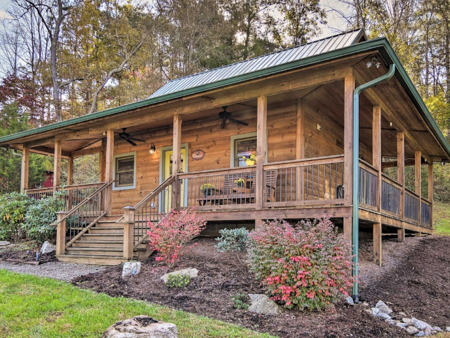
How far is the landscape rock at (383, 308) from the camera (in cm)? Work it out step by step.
Endpoints: (377, 301), (391, 314)
True span ≈ 25.1 cm
Span in pixels = √((391 - 377)² + (314 - 301)²) = 19 px
Focal length ≈ 390 px
Distance = focal length × true span / span in pixels = 390 × 25.1 / 19 = 515.2 cm
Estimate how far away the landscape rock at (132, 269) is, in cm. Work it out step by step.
Endpoints: (122, 269), (140, 269)
True span ≈ 30.4 cm
Span in pixels = 140 - 122 = 18 px
Distance = focal length × true span / span in pixels = 390 × 30.4 / 18 = 658.7 cm
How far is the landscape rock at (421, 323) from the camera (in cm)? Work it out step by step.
Endpoints: (409, 320), (432, 330)
True span ≈ 30.2 cm
Span in pixels = √((432 - 409)² + (330 - 320)²) = 25 px
Distance = focal length × true span / span in pixels = 390 × 30.2 / 25 = 471.1 cm
